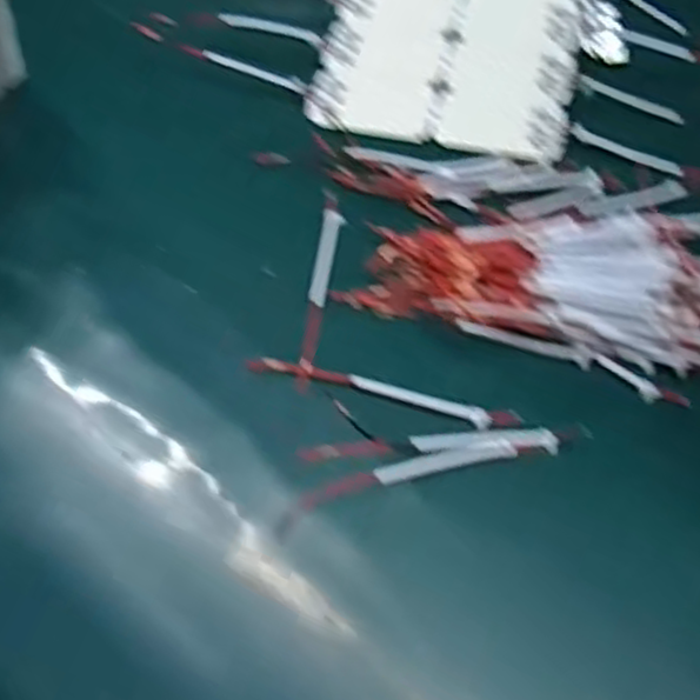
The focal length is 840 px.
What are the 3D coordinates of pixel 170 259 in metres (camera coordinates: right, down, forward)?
(-0.115, -0.058, 0.527)

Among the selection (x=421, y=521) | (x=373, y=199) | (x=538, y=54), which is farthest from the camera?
(x=538, y=54)

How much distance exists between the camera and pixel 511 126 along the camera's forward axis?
0.595m

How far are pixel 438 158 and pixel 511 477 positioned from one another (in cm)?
24.2

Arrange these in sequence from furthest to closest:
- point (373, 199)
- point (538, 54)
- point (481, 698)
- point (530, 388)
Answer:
point (538, 54), point (373, 199), point (530, 388), point (481, 698)

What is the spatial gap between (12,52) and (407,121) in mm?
294

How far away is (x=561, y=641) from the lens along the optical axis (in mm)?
405

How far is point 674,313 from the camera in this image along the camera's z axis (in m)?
0.488

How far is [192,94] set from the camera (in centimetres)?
59.8

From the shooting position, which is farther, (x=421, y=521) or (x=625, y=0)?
(x=625, y=0)

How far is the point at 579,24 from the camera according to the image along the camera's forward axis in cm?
63.9

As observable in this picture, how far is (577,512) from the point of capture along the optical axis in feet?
1.445

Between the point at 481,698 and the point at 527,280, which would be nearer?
the point at 481,698

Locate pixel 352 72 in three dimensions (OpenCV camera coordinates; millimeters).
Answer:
(2, -208, 619)

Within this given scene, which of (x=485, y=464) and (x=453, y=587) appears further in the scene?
(x=485, y=464)

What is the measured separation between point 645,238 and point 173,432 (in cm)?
30.6

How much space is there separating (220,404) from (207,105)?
0.245 metres

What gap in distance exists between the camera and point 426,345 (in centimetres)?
49.6

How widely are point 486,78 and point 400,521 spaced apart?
347mm

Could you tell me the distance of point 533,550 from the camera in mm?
424

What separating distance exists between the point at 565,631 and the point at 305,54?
437 millimetres

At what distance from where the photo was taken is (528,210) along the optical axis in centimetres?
54.8

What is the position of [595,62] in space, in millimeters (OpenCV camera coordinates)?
(188, -220, 642)
